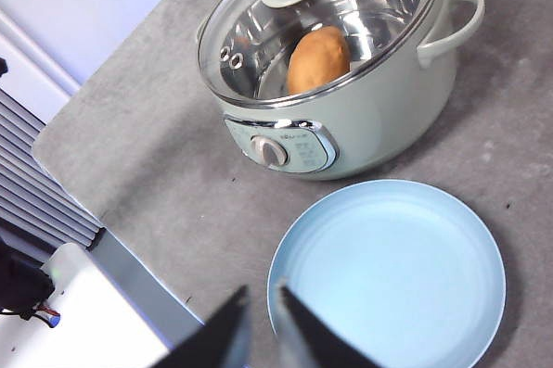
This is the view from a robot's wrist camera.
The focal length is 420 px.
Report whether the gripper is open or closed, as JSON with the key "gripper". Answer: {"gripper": "open"}
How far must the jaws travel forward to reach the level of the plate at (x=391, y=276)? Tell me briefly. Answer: Estimated 21.6 centimetres.
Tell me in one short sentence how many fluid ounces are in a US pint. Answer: There are 16 fluid ounces in a US pint.
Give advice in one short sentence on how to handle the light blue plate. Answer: Grip it by the rim and keep it level.
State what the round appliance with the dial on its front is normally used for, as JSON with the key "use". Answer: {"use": "cooking food"}
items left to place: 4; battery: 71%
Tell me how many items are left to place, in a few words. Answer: 4 items
